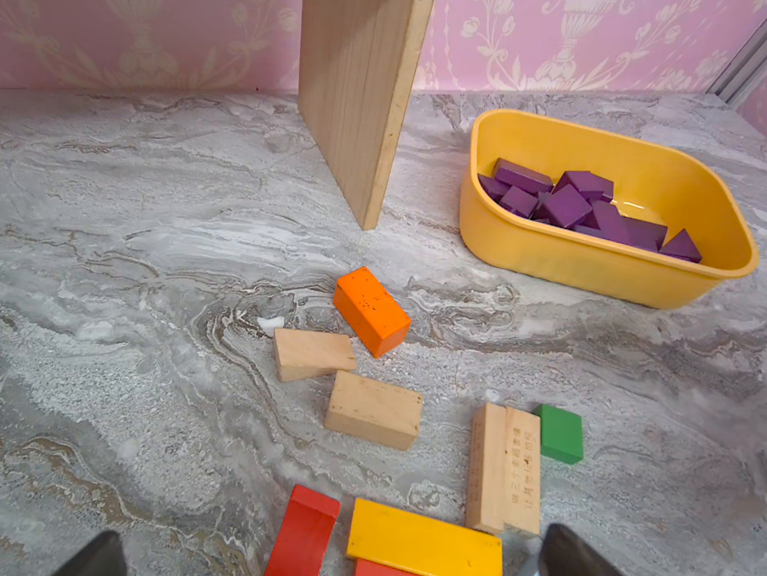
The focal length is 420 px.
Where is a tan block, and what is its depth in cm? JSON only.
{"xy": [374, 411], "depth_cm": 27.3}
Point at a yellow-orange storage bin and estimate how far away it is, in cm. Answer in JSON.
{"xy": [667, 189], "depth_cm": 44.0}
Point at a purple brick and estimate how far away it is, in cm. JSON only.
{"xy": [596, 189], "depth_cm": 40.5}
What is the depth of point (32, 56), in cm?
47.0
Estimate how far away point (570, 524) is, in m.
0.277
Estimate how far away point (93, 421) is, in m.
0.278
